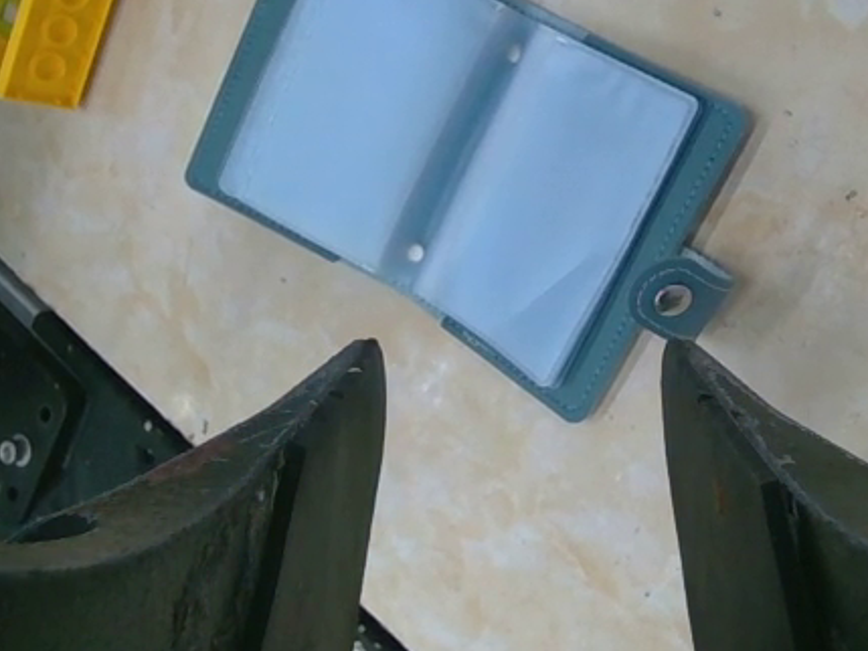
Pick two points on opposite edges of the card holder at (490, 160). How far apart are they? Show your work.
Actual size ≈ 10.0 cm
Opposite edges: (413, 298), (555, 16)
Size in the image = √((555 − 413)² + (298 − 16)²) = 316 px
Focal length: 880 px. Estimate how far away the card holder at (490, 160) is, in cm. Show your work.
Distance = focal length × actual size / size in the image = 880 × 10.0 / 316 = 27.8 cm
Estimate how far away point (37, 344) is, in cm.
37.2
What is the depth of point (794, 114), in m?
0.241
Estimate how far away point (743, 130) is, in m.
0.246
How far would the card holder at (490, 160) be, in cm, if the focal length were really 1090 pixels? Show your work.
Distance = focal length × actual size / size in the image = 1090 × 10.0 / 316 = 34.5 cm
